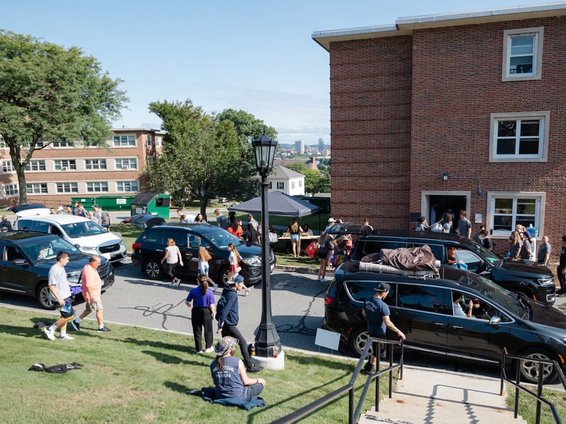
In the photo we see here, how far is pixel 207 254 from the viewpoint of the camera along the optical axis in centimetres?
1174

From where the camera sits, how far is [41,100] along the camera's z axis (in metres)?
36.4

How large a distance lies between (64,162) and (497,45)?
46191 millimetres

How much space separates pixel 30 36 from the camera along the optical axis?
3849 centimetres

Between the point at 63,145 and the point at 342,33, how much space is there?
40570 millimetres

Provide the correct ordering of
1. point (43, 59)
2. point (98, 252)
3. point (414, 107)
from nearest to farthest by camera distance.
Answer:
point (98, 252) → point (414, 107) → point (43, 59)

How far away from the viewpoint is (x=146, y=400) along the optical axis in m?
5.92

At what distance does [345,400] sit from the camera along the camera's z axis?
6.27 meters

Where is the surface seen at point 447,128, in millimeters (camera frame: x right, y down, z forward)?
(6521, -3310, 16915)

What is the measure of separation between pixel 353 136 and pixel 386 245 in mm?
9095

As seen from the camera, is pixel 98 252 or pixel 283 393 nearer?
pixel 283 393

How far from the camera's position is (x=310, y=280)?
13.8m

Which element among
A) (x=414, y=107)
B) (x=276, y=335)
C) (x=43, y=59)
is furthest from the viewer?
(x=43, y=59)

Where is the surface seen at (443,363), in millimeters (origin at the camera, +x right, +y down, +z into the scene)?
(3009, 2844, 7988)

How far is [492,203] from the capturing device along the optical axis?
1666 centimetres

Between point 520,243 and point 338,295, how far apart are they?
7125 millimetres

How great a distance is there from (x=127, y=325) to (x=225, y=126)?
48978 millimetres

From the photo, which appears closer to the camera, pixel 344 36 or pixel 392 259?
pixel 392 259

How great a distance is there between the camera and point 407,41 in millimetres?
17751

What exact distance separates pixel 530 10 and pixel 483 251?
973cm

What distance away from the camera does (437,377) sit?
699 cm

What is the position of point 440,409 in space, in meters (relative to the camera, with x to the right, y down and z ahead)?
(2.14, 2.68, 5.78)
